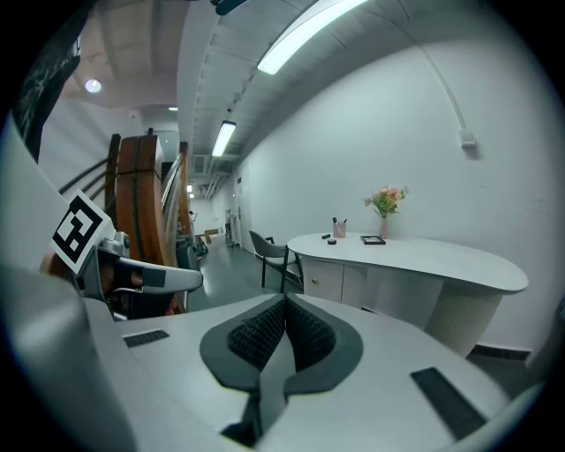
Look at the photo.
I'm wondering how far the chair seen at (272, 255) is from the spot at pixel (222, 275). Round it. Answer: 139cm
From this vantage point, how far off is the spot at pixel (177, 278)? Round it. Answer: 12cm
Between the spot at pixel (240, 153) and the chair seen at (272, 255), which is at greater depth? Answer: The spot at pixel (240, 153)
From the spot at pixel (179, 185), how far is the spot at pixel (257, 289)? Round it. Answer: 202cm
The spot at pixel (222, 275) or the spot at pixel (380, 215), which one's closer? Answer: The spot at pixel (380, 215)
